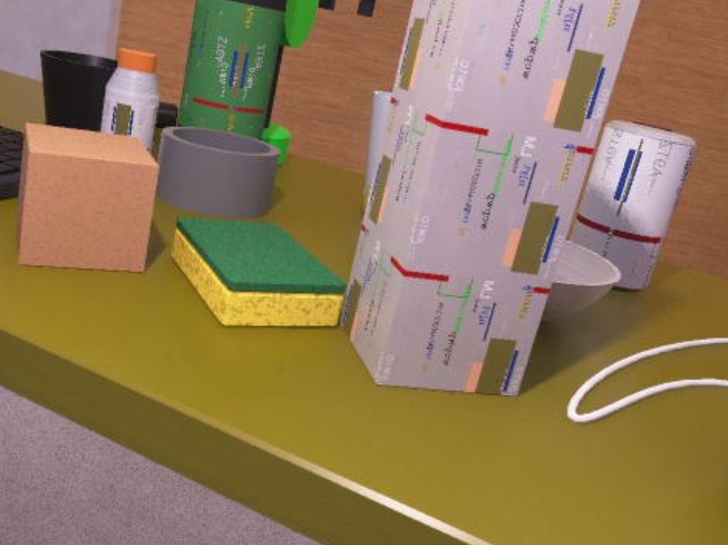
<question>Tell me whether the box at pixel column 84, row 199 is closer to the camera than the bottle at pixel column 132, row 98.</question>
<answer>yes</answer>
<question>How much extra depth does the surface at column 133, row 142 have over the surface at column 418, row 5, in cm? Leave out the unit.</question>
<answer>8.1</answer>
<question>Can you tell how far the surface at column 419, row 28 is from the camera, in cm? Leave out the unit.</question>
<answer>35.5</answer>
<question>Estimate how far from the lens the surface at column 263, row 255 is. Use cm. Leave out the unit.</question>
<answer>41.4</answer>
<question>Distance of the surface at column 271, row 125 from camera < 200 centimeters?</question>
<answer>yes</answer>
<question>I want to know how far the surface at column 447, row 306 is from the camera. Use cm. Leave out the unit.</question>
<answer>35.0</answer>
